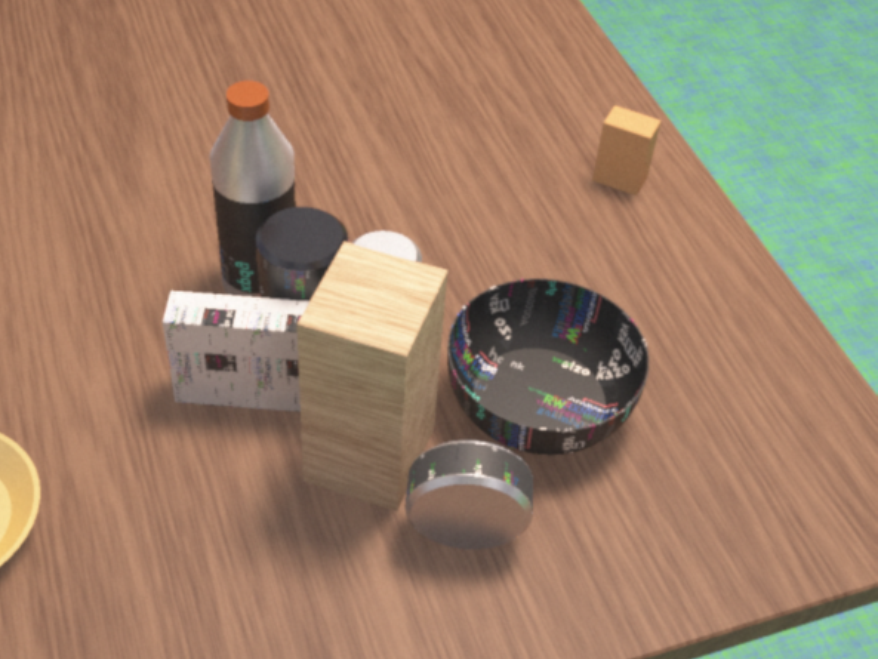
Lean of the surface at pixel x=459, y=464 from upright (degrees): 77 degrees
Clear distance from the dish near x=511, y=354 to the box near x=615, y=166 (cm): 19 cm
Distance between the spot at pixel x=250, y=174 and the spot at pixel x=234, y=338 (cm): 12 cm
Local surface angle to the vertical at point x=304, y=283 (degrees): 0 degrees
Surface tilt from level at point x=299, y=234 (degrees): 0 degrees
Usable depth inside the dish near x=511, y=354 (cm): 6 cm
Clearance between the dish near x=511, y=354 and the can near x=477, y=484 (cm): 3 cm
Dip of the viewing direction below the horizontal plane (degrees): 48 degrees
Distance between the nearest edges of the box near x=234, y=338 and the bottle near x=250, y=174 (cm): 7 cm
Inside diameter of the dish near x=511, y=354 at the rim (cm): 14 cm
